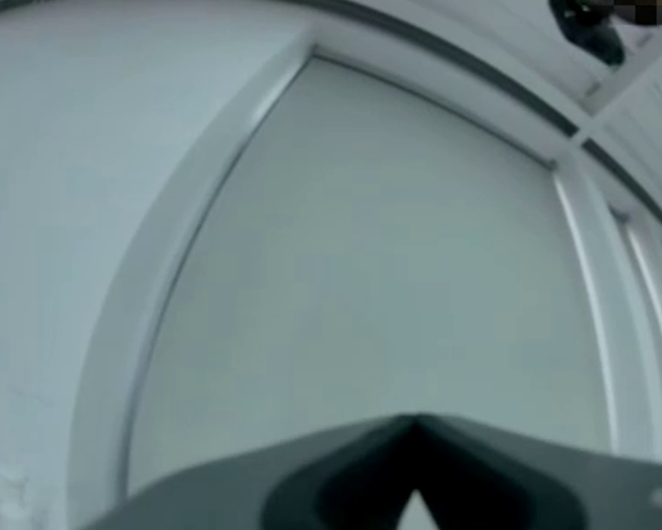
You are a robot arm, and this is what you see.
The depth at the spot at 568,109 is 41.6 inches.
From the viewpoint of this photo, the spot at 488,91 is 43.4 inches away.
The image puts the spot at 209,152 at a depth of 25.1 inches.
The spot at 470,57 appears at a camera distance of 47.1 inches.
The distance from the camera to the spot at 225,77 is 26.7 inches.
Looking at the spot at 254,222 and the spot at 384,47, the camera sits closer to the spot at 254,222.
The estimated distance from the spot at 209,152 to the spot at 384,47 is 40.0 inches.
